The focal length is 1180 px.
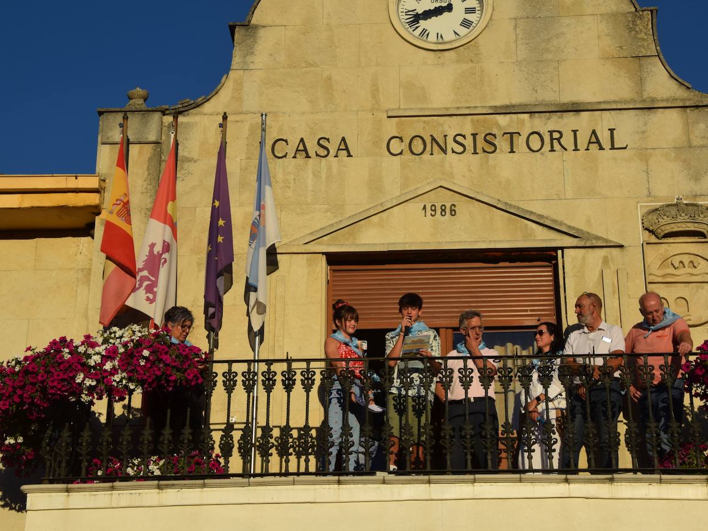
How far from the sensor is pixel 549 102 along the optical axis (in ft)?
41.7

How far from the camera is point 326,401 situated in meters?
10.3

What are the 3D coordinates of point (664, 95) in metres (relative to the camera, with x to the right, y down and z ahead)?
(3.31, -1.81, 12.57)

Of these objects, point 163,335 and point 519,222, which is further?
point 519,222

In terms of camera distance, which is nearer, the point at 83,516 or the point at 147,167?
the point at 83,516

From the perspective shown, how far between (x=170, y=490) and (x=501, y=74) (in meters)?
5.84

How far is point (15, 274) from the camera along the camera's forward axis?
498 inches

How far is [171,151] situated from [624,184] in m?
4.76

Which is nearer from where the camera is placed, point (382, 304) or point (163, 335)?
point (163, 335)

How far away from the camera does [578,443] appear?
10393mm

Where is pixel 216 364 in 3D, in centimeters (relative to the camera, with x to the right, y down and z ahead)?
(-139, 100, 1196)

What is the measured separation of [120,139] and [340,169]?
2393 mm

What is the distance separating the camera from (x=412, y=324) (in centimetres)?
1057

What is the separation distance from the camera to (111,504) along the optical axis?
9851 millimetres

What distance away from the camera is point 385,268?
40.9 feet

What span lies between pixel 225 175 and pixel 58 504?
406 centimetres

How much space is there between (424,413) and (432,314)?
2145mm

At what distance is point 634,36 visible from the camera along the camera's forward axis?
1280 cm

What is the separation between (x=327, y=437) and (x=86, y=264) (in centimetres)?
393

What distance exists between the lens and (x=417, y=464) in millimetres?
10471

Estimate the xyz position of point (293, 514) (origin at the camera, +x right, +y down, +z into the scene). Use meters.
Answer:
(-0.50, 2.05, 9.75)
